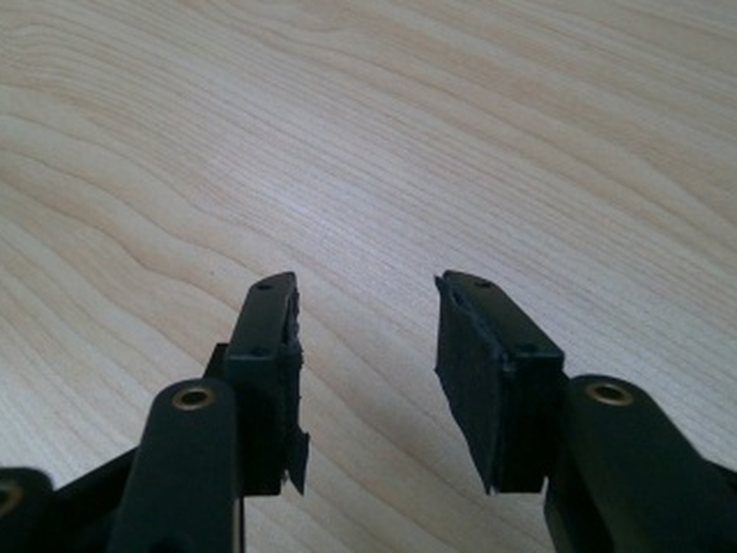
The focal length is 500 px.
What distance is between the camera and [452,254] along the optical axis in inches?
6.33

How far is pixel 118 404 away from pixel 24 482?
96mm

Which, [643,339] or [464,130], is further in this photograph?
[464,130]

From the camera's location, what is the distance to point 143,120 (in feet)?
0.636

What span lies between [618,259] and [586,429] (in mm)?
108

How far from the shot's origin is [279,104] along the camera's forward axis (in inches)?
7.61

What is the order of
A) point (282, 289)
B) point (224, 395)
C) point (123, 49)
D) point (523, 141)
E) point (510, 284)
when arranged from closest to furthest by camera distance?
1. point (224, 395)
2. point (282, 289)
3. point (510, 284)
4. point (523, 141)
5. point (123, 49)

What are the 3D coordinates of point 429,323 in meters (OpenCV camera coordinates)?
(0.018, 0.014, 0.151)

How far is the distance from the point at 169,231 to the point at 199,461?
0.130m

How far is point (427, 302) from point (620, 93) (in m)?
0.109

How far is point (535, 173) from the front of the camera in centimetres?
17.3

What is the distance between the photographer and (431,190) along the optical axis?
17.2 cm

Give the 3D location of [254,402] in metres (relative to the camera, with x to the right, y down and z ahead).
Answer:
(-0.016, 0.018, 0.071)

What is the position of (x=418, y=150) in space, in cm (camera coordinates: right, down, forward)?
(1.7, -4.5, 18.0)

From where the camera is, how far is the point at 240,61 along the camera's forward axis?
20.6cm

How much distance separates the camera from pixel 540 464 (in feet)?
0.245

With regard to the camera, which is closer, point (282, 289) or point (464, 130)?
point (282, 289)

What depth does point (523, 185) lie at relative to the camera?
171mm

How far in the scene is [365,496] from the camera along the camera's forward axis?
0.130 m

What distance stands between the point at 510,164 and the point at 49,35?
0.218 metres

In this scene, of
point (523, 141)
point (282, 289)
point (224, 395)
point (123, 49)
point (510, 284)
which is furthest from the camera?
point (123, 49)

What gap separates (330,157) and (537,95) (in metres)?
0.079

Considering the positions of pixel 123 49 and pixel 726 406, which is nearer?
pixel 726 406
